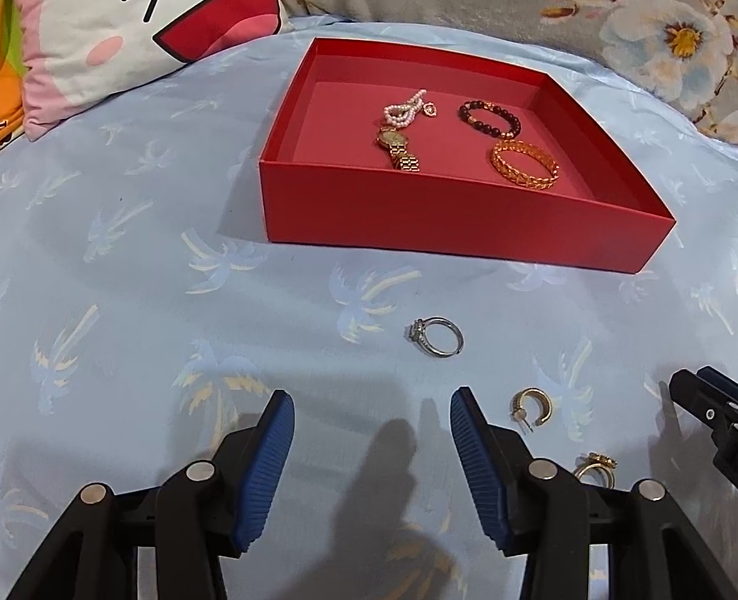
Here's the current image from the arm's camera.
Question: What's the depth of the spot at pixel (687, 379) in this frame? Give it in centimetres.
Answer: 15.0 cm.

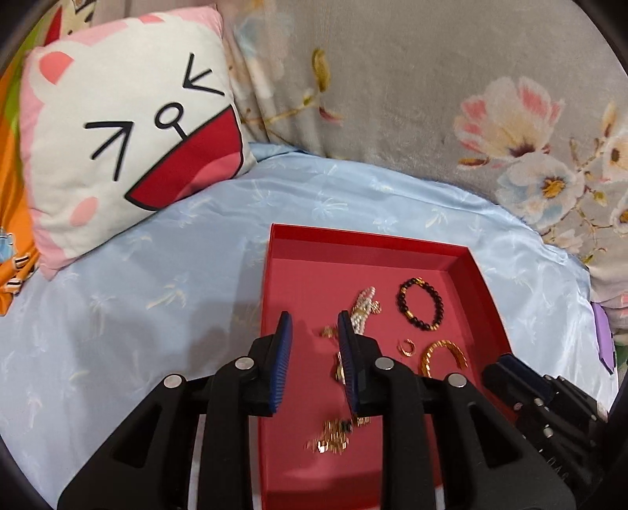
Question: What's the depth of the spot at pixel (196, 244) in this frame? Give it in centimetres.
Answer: 24.9 cm.

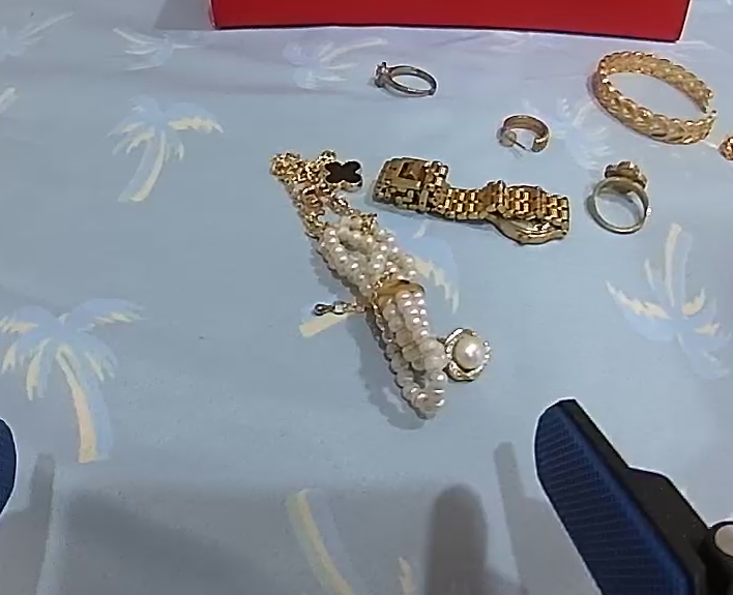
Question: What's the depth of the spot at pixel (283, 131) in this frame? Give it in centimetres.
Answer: 22.0 cm.

